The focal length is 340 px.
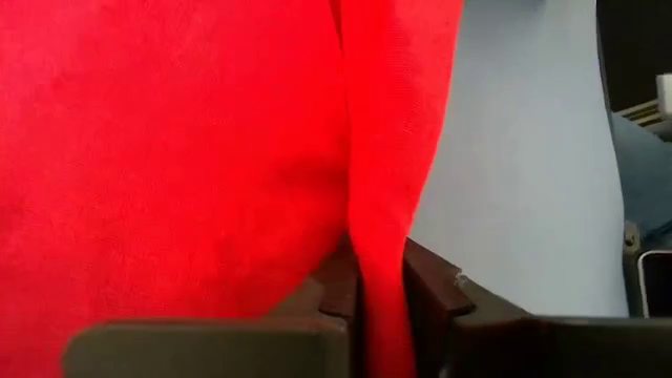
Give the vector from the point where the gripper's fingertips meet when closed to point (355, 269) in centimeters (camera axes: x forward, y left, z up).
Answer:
(-3.1, 0.6, 0.2)

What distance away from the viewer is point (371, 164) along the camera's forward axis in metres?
0.099

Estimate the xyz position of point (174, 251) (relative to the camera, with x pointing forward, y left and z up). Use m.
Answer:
(0.100, 0.049, -0.017)

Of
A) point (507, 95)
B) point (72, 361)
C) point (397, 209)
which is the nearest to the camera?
point (72, 361)

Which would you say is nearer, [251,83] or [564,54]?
[251,83]

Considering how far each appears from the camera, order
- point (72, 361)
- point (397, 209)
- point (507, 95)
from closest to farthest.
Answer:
point (72, 361) < point (397, 209) < point (507, 95)

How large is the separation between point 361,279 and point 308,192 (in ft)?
0.134

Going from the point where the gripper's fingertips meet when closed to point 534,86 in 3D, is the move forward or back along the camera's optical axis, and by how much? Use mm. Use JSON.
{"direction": "forward", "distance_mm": 37}

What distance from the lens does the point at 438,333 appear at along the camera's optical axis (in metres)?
0.062

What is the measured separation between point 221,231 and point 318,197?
33mm

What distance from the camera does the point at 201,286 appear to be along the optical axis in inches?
3.97

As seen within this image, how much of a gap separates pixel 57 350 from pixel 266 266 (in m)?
0.056

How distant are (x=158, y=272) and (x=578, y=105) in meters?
0.189

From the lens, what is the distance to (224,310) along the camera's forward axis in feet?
0.331

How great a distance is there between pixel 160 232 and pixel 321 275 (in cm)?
5.6

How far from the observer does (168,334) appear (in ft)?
0.116

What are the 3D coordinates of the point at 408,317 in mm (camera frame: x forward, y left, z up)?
(79, -16, -29)

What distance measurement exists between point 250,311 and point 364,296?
0.039 m

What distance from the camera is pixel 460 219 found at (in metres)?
0.116

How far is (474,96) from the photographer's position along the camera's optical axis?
12.9 cm

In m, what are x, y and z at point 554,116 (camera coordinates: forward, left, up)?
(0.150, -0.096, 0.035)

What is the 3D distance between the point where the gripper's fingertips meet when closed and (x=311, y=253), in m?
0.019

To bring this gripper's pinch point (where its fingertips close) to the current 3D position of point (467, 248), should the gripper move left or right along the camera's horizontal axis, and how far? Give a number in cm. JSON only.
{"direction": "right", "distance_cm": 3.4}

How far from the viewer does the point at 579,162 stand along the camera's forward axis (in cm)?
15.4

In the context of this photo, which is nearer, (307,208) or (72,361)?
(72,361)

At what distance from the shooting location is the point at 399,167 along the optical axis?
9.6 cm
